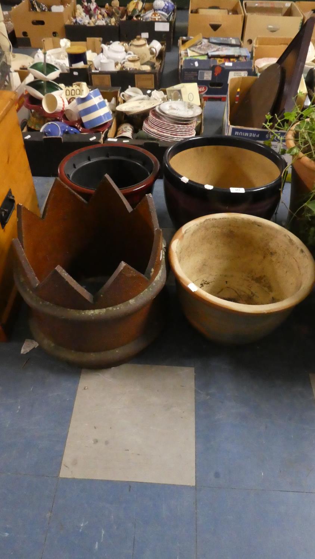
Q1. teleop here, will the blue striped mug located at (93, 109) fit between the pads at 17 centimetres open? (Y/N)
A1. Y.

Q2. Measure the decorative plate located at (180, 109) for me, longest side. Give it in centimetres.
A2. Approximately 18.4 centimetres.

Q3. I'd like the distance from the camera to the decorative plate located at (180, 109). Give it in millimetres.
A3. Approximately 2008 millimetres.

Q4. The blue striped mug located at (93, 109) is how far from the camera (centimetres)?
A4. Approximately 191.8 centimetres.

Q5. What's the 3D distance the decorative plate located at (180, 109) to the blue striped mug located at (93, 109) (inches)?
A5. Approximately 14.7 inches.

